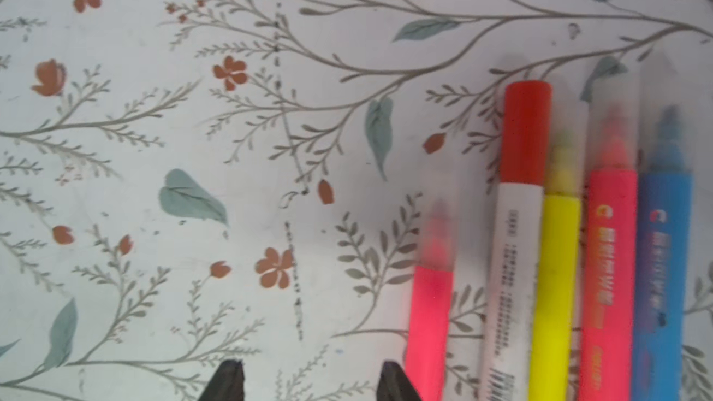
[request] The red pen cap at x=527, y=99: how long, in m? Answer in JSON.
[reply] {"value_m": 0.038}
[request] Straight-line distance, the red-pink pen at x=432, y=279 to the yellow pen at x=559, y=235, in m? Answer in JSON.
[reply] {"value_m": 0.051}
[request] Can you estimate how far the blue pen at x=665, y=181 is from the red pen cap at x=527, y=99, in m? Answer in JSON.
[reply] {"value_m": 0.061}
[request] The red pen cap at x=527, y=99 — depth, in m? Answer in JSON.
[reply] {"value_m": 0.144}
